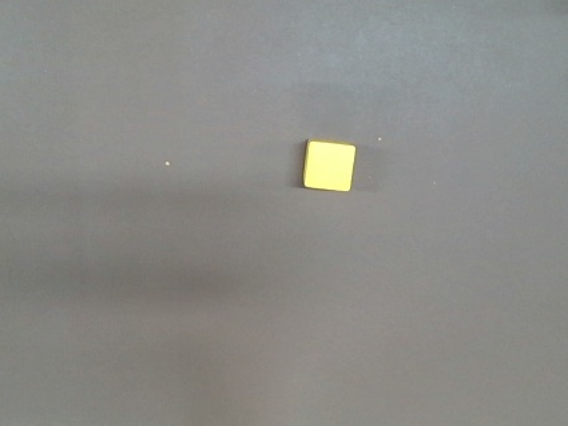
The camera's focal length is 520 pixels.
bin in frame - N
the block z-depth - 57 cm
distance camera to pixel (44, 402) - 68 cm
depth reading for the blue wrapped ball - Not in the image
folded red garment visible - N
